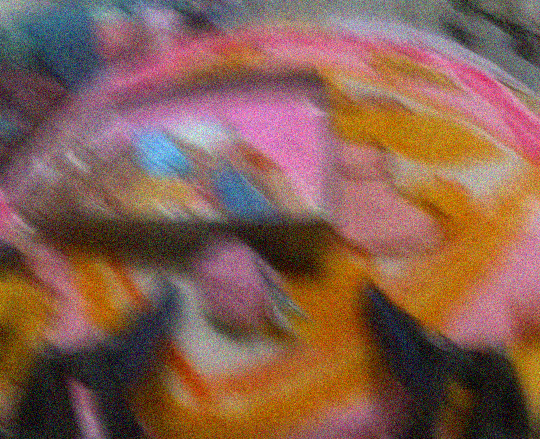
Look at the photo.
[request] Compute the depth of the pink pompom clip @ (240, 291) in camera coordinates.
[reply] 9.8 centimeters.
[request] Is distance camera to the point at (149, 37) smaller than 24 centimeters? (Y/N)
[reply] N
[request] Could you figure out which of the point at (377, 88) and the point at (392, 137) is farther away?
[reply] The point at (377, 88) is farther.
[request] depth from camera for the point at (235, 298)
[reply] 9.7 centimeters.
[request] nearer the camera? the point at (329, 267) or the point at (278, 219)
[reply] The point at (278, 219) is nearer the lens.
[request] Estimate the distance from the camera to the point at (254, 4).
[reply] 179.6 centimeters from the camera.
